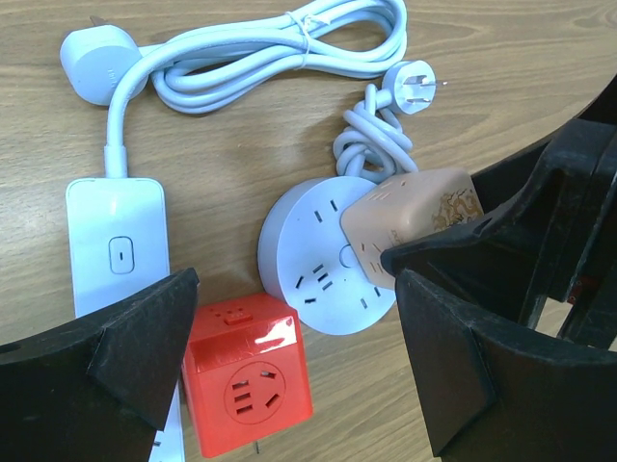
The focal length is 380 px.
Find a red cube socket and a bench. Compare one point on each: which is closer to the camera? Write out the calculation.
Red cube socket: at (249, 385), depth ≈ 18.1 cm
Bench: at (540, 58), depth ≈ 35.8 cm
Depths: 18.1 < 35.8
Closer to the camera: red cube socket
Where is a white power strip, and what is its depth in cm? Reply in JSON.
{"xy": [118, 245], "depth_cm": 18.3}
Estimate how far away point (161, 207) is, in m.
0.192
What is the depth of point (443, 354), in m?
0.100
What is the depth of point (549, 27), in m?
0.363
